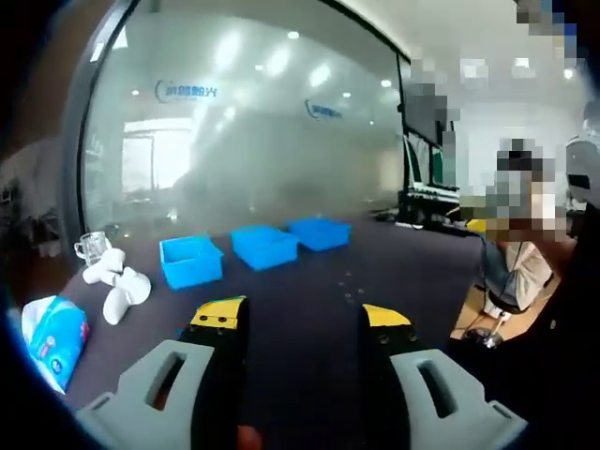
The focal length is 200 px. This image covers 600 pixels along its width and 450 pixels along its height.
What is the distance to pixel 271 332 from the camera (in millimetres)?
226

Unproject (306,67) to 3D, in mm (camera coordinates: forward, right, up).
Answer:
(741, 3, 722)

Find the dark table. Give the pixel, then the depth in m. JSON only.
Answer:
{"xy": [309, 309], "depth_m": 0.277}

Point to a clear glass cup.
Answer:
(91,248)

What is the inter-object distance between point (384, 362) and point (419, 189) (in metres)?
0.881

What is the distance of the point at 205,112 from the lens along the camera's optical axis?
564mm

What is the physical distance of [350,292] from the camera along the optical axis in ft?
1.046

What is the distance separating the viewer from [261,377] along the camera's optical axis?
5.94 inches

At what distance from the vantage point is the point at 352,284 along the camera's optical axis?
349 millimetres

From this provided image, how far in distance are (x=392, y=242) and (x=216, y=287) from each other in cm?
51.3

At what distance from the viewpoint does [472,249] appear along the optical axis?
1.470ft

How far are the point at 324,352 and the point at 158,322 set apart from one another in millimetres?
241

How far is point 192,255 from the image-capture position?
0.429 meters

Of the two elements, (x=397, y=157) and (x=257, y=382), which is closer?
(x=257, y=382)

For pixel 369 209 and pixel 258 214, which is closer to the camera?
pixel 258 214

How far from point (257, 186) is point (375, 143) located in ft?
2.574

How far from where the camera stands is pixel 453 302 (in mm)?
241

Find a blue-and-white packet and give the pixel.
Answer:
(52, 333)

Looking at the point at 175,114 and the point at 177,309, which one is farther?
the point at 175,114

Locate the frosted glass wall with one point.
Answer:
[253, 140]

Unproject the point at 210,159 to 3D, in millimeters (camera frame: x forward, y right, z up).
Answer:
(616, -332, 211)
